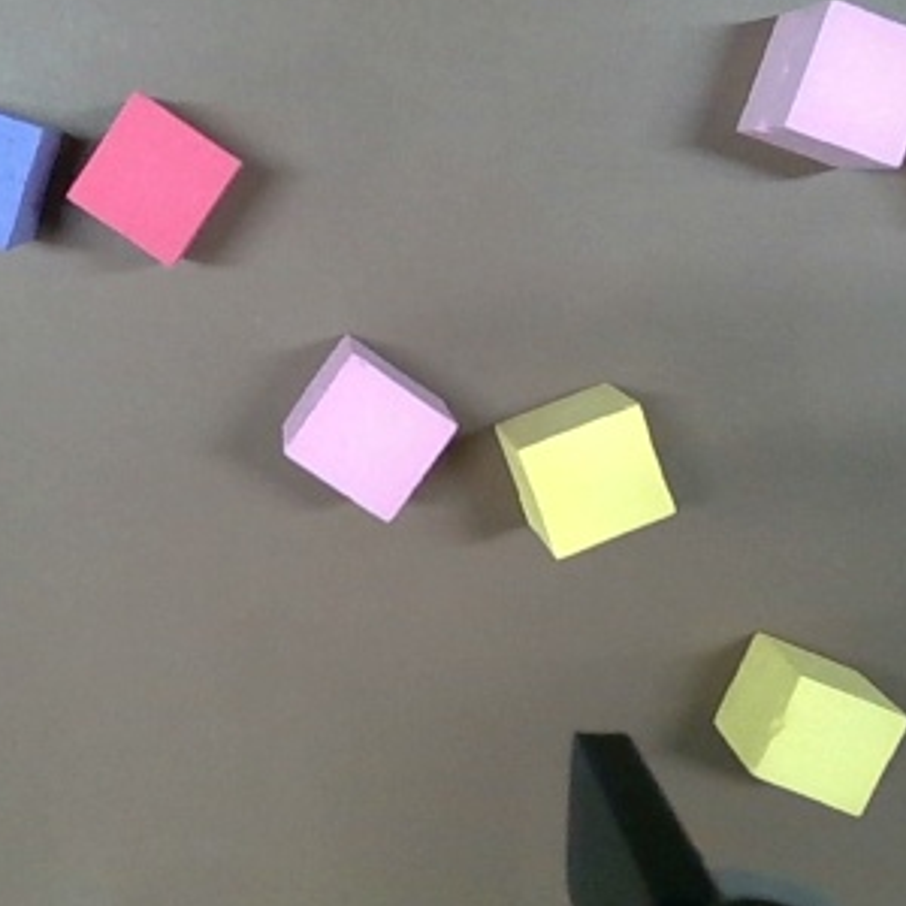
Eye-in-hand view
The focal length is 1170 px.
> If air were blown at the pink cube seen at 844,83 from the photo's middle outward, which way would the pink cube seen at 844,83 be pushed, right or left?
right
> Would 'it's to the left of the pink cube seen at 844,83' be a correct hint for locating the pink block seen at 366,427 in this photo?
yes
> A curtain is raised over the photo from its bottom edge. Which of the yellow foam cube seen at 804,717 or the pink block seen at 366,427 gets covered first?
the yellow foam cube
> If we cropped this photo down to only its right half, would the yellow foam cube seen at 804,717 still be in it?
yes
> Imagine looking back at the camera from the far side of the scene. Would the pink block seen at 366,427 be on your right or left compared to the yellow foam cube seen at 804,717?
right
